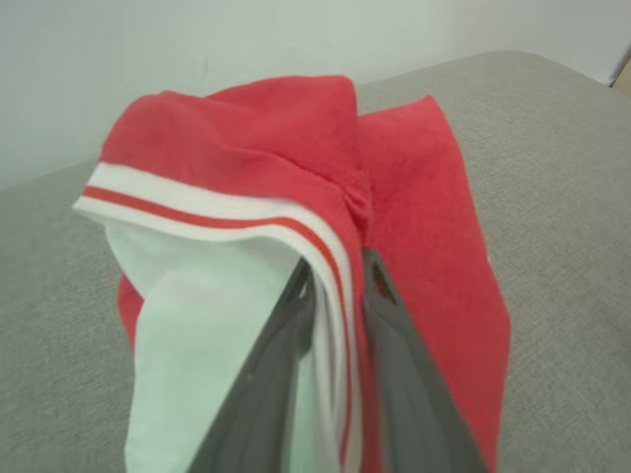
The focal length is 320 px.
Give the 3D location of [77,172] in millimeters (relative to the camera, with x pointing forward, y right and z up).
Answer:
(275, -200, 54)

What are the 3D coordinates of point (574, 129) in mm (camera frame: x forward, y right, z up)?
(305, 263, 110)

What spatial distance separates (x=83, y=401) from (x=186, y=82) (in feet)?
1.356

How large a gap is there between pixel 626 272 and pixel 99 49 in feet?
1.802

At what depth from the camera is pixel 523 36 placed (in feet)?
2.219

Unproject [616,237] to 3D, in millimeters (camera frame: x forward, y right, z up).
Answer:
(218, 224, 0)

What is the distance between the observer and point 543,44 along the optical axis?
726mm

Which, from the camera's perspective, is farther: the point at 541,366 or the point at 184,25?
the point at 184,25

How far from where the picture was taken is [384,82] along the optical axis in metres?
0.381

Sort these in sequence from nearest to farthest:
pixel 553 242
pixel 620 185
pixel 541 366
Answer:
pixel 541 366
pixel 553 242
pixel 620 185

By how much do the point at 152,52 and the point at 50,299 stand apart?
343 millimetres

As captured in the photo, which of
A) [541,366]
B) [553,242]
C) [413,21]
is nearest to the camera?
[541,366]

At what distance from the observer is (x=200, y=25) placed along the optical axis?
0.408 m

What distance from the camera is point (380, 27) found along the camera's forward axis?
1.707 feet

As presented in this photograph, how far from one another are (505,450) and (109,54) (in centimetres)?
51.8

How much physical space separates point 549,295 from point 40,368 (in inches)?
11.40

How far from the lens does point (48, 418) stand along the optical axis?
145 mm

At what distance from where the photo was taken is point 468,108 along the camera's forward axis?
1.079ft

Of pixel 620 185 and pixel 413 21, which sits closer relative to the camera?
pixel 620 185

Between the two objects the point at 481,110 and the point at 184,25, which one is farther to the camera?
the point at 184,25

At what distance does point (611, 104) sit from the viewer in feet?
1.148

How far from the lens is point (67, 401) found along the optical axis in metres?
0.150

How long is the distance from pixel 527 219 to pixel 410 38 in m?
0.472
